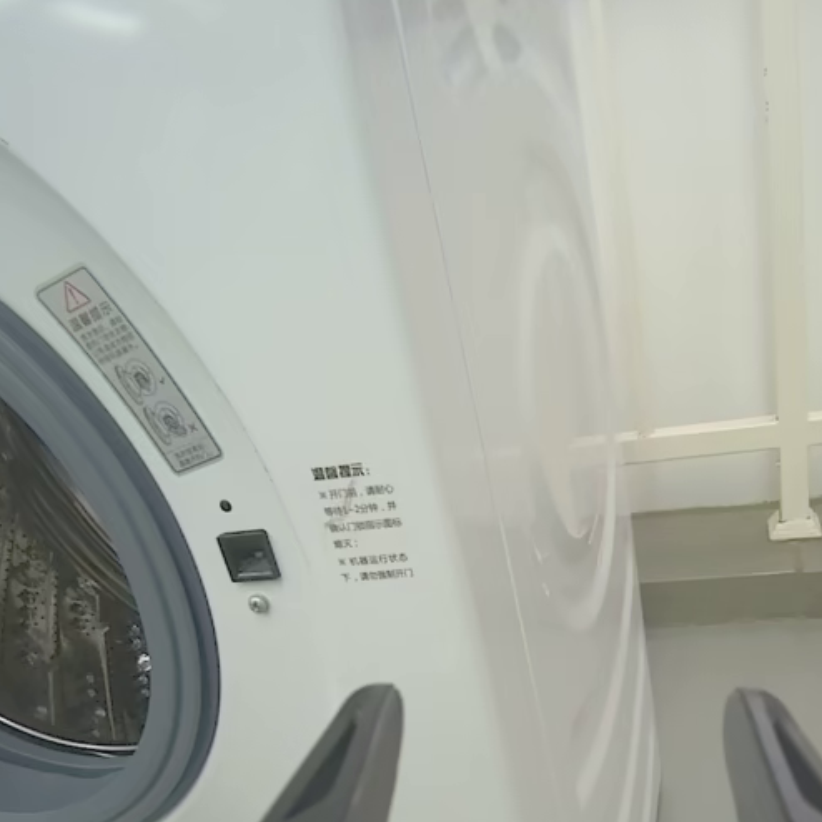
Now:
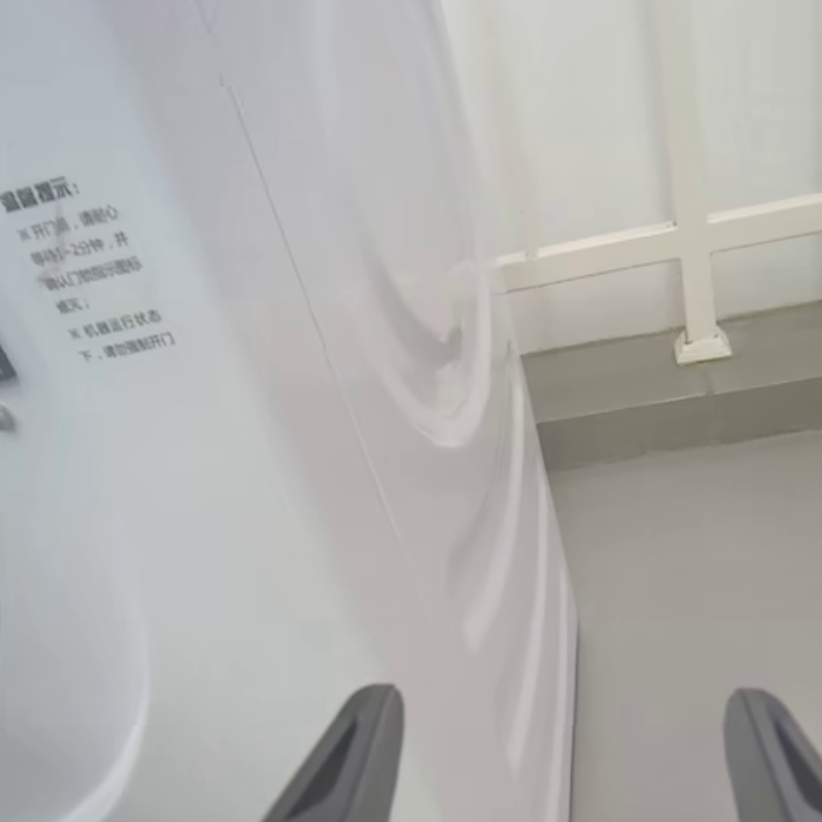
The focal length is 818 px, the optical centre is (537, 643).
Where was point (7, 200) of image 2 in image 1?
[316, 472]
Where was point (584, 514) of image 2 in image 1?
[674, 672]
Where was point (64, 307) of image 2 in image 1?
[339, 543]
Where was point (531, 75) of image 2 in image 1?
[658, 286]
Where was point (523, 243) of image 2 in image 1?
[637, 423]
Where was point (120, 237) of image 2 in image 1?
[391, 504]
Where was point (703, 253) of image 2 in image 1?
[801, 445]
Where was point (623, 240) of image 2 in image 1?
[728, 428]
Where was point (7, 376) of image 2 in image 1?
[274, 577]
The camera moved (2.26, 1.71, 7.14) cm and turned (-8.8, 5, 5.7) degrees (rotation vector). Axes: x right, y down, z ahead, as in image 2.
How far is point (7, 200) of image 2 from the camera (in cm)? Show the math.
Same point in image 1: (316, 472)
Lens distortion: too large to triangulate
Depth ≈ 20.8 cm
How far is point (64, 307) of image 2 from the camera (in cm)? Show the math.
Same point in image 1: (339, 543)
Lens distortion: small
With the camera's turn undone = (339, 543) rotated by (8.8, -5, -5.7) degrees = (238, 433)
Parallax in x = 238 − 64 = 174 px
Pixels from centre = 238 − 537 = -299 px
Depth = (focal length × move right − pixels from centre × move ahead) / parallax = (818 × 2.26 − (-299) × 7.14) / 174 = (1848.68 − (-2134.86)) / 174 = 3983.54 / 174 = 22.9 cm
